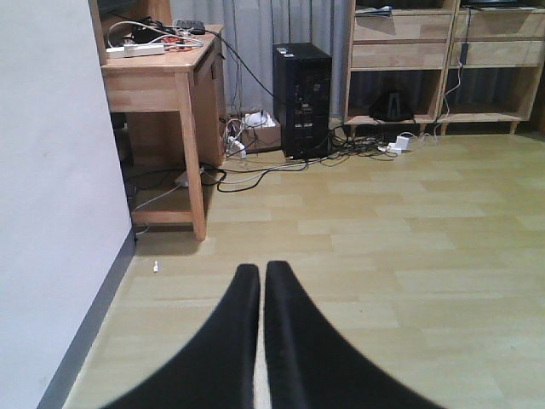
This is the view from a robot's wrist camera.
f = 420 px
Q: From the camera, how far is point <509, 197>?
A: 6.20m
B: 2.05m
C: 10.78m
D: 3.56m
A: B
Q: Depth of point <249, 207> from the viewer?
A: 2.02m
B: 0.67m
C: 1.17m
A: A
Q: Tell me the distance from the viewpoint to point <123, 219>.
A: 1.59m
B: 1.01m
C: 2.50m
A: A
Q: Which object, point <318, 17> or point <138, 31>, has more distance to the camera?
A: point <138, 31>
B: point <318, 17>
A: B
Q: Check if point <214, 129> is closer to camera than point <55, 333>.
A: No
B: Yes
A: A
